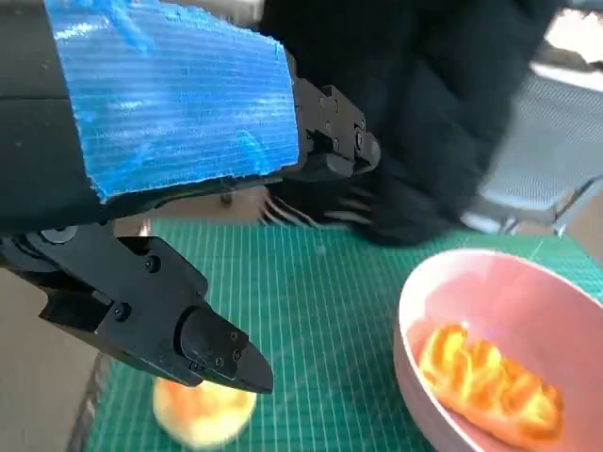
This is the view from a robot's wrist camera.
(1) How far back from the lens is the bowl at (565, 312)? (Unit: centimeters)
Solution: approx. 31.6 cm
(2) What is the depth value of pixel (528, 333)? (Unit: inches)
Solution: approx. 13.2 in
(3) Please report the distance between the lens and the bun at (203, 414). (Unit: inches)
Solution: approx. 9.9 in
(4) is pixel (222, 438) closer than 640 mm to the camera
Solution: yes
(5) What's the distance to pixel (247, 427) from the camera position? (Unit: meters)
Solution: approx. 0.280 m
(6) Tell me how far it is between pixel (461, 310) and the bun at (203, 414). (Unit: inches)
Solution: approx. 9.8 in
